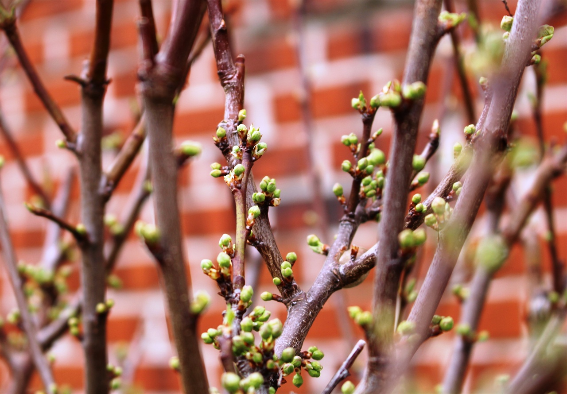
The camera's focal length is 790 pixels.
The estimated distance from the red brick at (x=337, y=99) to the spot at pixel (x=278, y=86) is 0.15 m.
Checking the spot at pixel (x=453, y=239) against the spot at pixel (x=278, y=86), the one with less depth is the spot at pixel (x=453, y=239).
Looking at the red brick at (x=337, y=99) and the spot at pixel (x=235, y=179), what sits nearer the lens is the spot at pixel (x=235, y=179).
